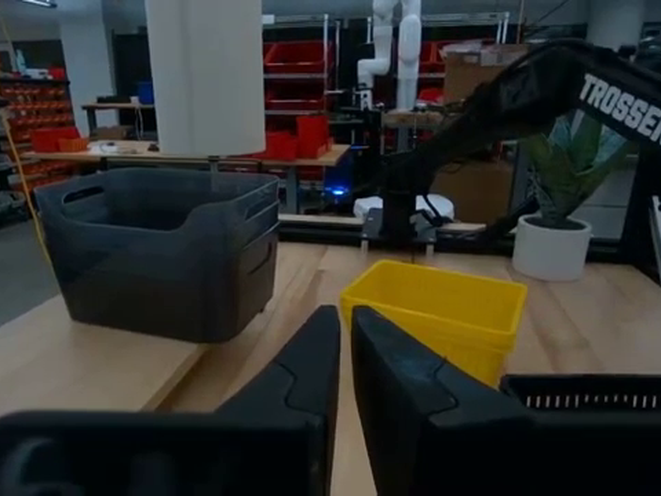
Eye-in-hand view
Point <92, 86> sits 3.894 meters from the camera.
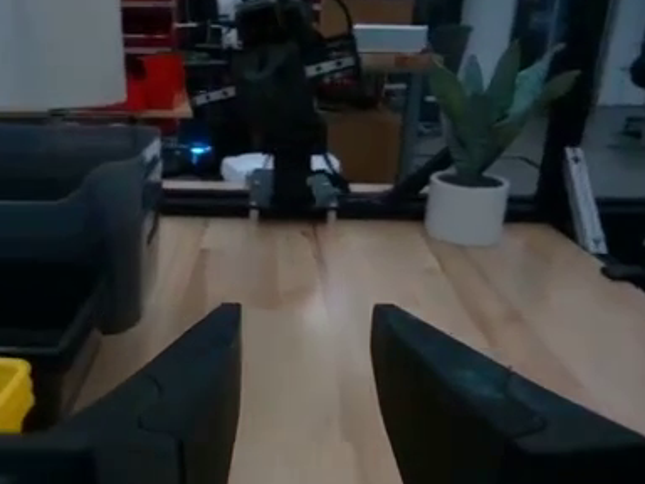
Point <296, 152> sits 0.746 meters from the camera.
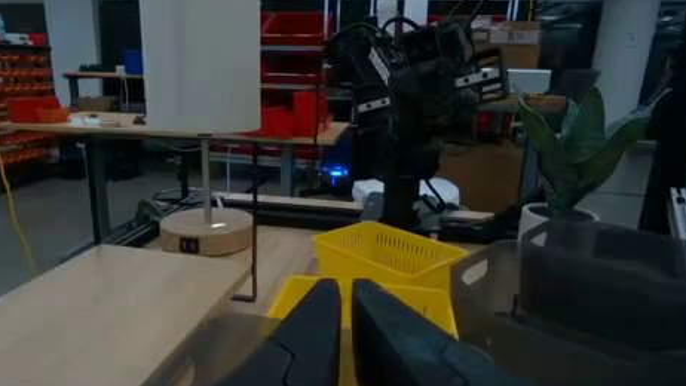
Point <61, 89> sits 3.909 meters from the camera.
